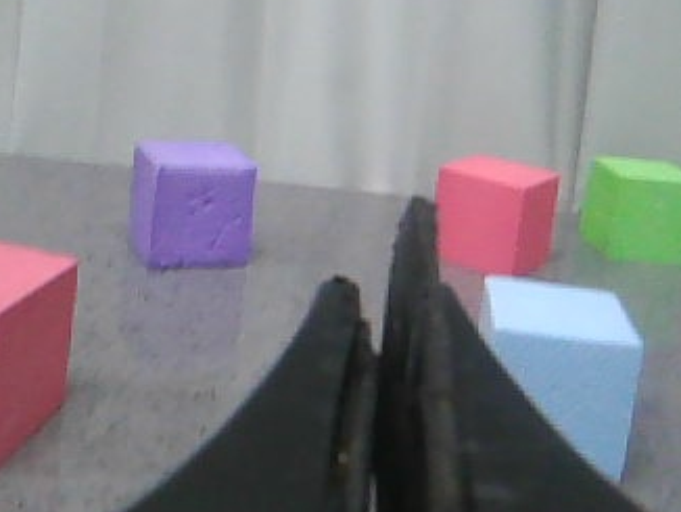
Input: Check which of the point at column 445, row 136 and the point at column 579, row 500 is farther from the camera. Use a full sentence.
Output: For the point at column 445, row 136 versus the point at column 579, row 500, the deeper object is the point at column 445, row 136.
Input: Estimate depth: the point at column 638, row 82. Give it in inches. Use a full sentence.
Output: The estimated depth of the point at column 638, row 82 from the camera is 30.8 inches.
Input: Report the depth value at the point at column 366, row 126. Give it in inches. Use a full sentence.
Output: In this image, the depth of the point at column 366, row 126 is roughly 31.5 inches.
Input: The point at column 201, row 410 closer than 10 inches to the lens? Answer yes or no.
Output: No
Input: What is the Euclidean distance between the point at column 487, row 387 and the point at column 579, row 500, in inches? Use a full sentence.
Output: The estimated distance from the point at column 579, row 500 to the point at column 487, row 387 is 0.8 inches.
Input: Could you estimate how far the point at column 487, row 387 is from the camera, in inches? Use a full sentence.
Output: From where the picture was taken, the point at column 487, row 387 is about 3.8 inches away.
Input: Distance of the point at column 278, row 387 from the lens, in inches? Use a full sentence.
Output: From the viewpoint of this photo, the point at column 278, row 387 is 3.8 inches away.
